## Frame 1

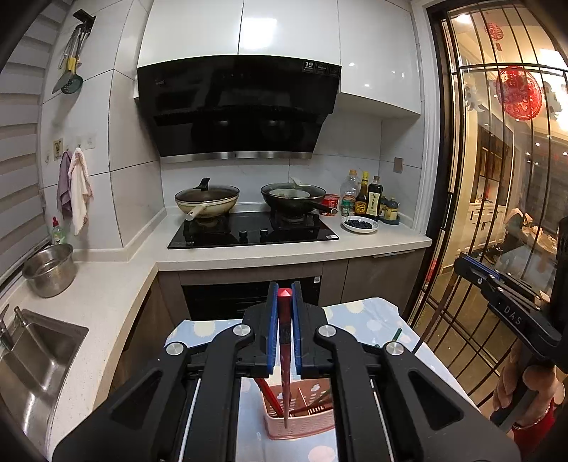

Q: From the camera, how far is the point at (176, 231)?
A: 998 millimetres
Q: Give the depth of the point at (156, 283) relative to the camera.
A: 742 millimetres
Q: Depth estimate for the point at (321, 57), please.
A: 731 millimetres
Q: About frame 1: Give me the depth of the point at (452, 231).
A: 912 millimetres
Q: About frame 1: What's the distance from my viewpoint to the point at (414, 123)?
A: 992 millimetres
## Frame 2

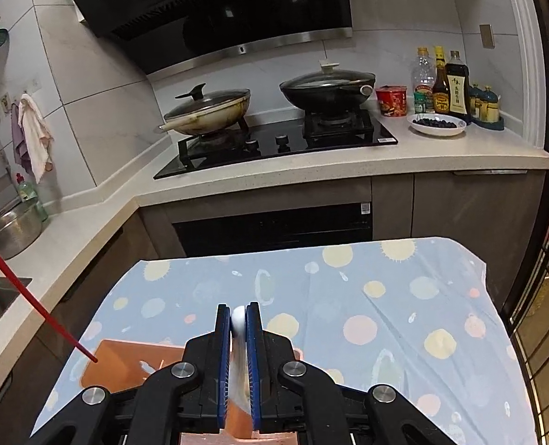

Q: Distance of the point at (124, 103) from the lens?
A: 961 millimetres
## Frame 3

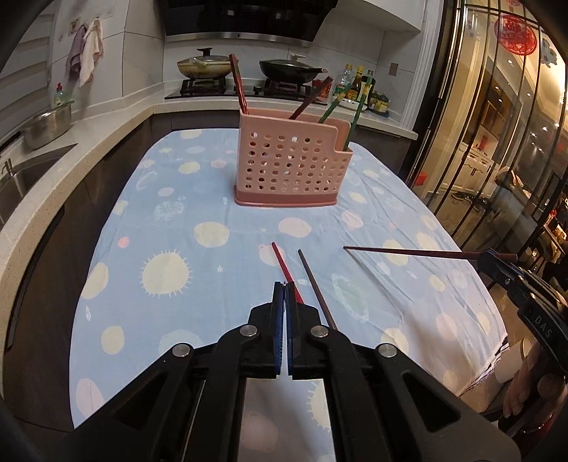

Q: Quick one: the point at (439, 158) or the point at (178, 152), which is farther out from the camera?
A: The point at (439, 158)
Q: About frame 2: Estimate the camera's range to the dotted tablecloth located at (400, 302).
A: 377 millimetres
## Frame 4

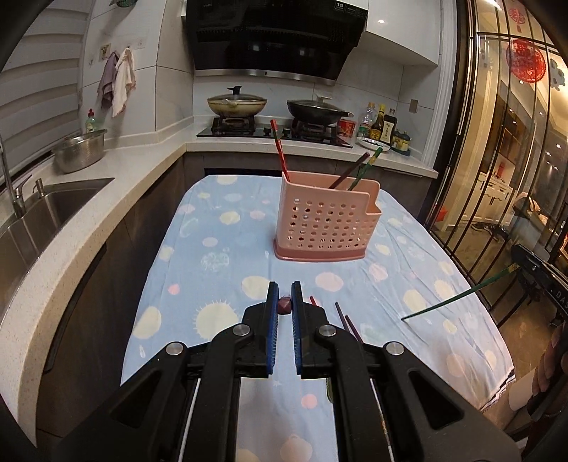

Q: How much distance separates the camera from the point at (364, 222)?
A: 371 millimetres
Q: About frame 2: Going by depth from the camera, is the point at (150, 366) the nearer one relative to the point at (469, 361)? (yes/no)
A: Yes
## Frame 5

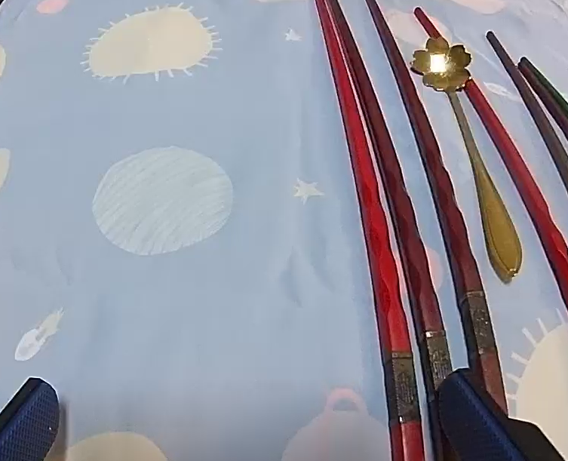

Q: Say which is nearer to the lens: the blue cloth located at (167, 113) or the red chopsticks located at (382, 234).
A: The red chopsticks
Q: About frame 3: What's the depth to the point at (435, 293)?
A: 271 millimetres
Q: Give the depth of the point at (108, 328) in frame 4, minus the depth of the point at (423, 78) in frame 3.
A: -475 millimetres
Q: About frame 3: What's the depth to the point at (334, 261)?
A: 290 millimetres
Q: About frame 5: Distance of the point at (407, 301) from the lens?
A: 136 millimetres
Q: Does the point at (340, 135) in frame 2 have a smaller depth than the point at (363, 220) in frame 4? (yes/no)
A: No
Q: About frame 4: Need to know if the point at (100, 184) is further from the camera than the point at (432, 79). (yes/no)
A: No
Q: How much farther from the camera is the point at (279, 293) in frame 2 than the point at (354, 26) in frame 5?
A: 217 millimetres
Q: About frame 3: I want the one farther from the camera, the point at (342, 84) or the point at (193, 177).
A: The point at (342, 84)
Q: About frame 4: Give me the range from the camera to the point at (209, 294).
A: 305 millimetres
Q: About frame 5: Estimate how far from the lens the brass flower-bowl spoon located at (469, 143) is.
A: 174 millimetres
